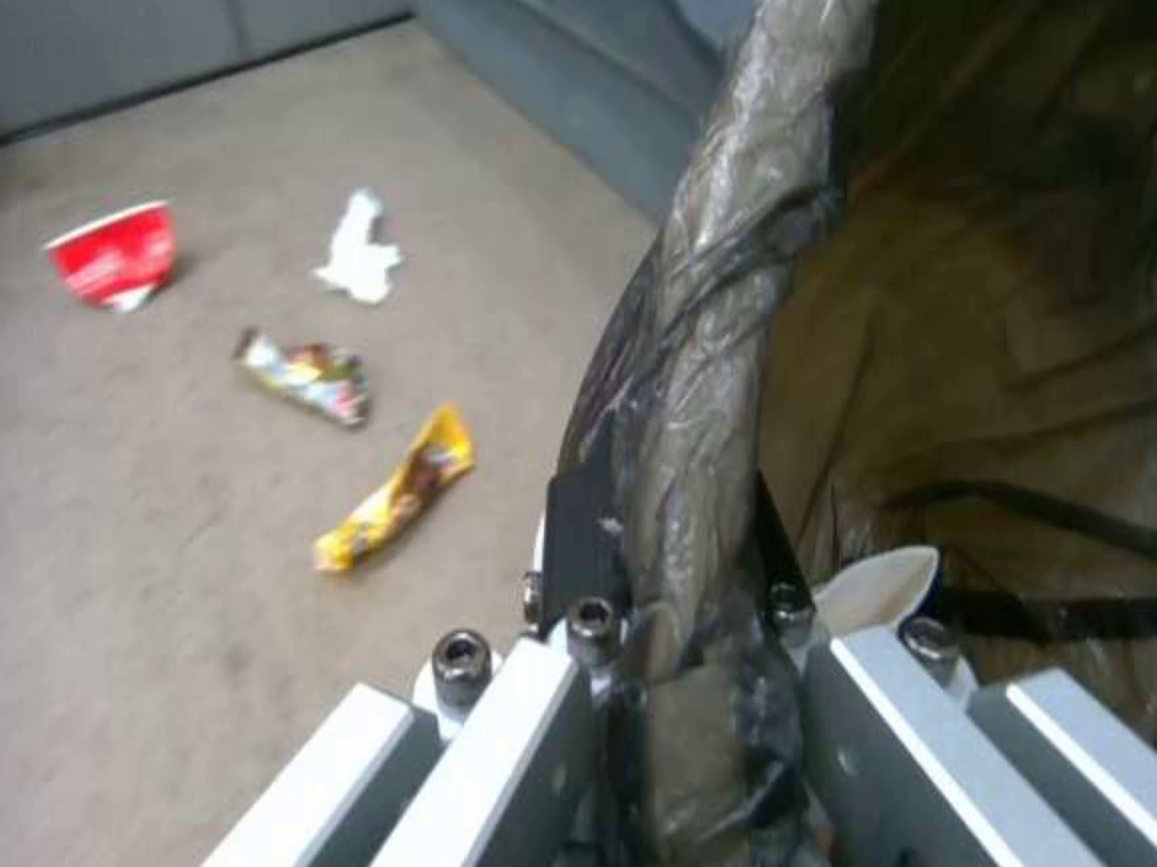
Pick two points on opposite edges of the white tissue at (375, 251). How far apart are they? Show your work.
Actual size ≈ 10.9 cm
Endpoints: (333, 230), (400, 263)
Apparent size = sqrt((400 - 333)^2 + (263 - 230)^2) = 75 px
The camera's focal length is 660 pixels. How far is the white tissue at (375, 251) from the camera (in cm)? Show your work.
Depth = focal length * actual size / apparent size = 660 * 10.9 / 75 = 95.9 cm
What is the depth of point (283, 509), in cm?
73.2
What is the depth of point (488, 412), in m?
0.806
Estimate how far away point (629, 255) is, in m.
0.988
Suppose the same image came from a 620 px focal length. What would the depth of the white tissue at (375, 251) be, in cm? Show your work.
Depth = focal length * actual size / apparent size = 620 * 10.9 / 75 = 90.1 cm
